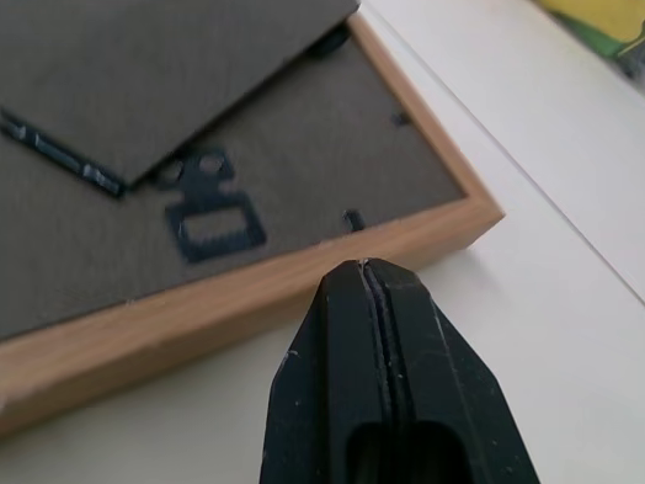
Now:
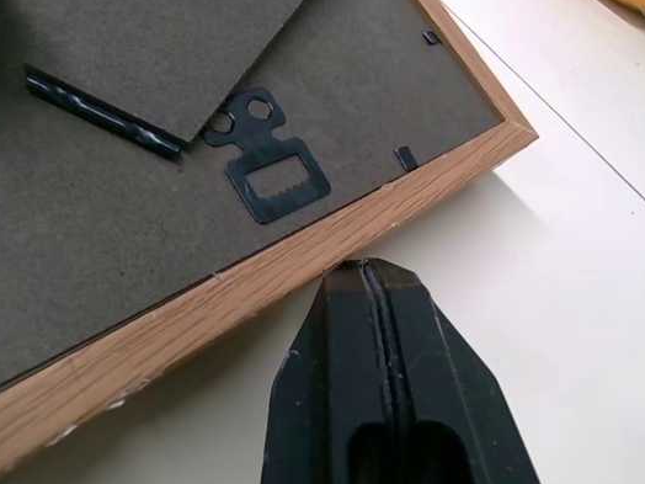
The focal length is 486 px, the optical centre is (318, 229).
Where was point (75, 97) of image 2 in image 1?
moved
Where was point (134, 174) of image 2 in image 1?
moved
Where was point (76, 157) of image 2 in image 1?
moved
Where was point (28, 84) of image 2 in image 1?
moved
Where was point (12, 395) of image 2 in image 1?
out of view
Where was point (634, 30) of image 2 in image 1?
out of view
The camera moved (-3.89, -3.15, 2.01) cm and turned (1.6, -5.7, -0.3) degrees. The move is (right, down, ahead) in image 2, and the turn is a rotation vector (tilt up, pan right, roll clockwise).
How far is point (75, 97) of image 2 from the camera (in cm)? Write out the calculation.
Same point in image 1: it moved, so can't triangulate
Depth by eye ≈ 9.6 cm
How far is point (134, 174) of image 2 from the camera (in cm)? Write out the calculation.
Same point in image 1: it moved, so can't triangulate
Depth by eye ≈ 9.3 cm
